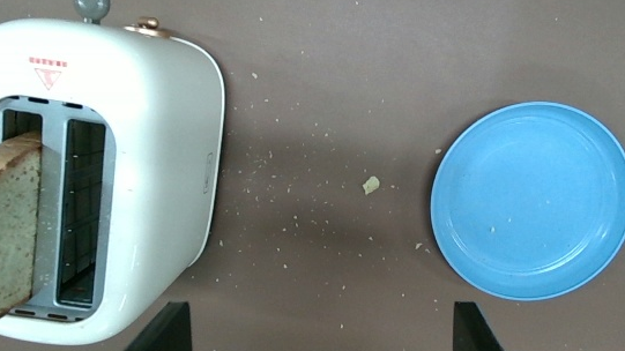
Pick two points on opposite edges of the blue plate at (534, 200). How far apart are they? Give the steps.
True span ≈ 20.0 cm
Edges: (533, 103), (533, 299)
Span in pixels = 299 − 103 = 196 px
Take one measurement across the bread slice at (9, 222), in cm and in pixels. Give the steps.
True span ≈ 10.8 cm
Edges: (9, 139), (9, 308)
Span in pixels = 308 − 139 = 169 px
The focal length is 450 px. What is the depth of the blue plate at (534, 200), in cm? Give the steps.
Depth = focal length × true span ÷ span in pixels = 450 × 20.0 ÷ 196 = 45.9 cm
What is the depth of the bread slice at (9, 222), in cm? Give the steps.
Depth = focal length × true span ÷ span in pixels = 450 × 10.8 ÷ 169 = 28.8 cm
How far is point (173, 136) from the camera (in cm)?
31.7
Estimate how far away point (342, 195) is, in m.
0.457
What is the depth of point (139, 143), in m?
0.287
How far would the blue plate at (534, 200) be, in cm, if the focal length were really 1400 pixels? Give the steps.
Depth = focal length × true span ÷ span in pixels = 1400 × 20.0 ÷ 196 = 142.9 cm
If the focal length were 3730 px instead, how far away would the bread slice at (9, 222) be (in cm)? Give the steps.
Depth = focal length × true span ÷ span in pixels = 3730 × 10.8 ÷ 169 = 238.4 cm
